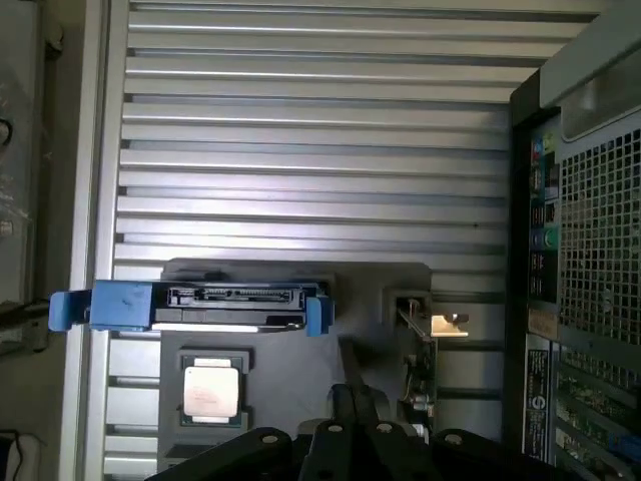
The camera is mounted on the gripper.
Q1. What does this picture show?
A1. A robot gripper's view looking down at a slotted metal work surface, where a grey fixture holds a processor chip, a drive in a blue bracket and a circuit board, with an open computer case on the right.

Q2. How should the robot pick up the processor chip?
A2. Grip it gently by its edges and avoid touching the contacts underneath.

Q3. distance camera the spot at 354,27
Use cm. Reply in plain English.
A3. The z-distance from the camera to the spot at 354,27 is 33.6 centimetres.

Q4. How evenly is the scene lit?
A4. Unevenly, with bright glare and dark areas

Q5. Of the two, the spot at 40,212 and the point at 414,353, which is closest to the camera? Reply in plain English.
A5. In the comparison between the spot at 40,212 and the point at 414,353, the closer to the camera is the point at 414,353.

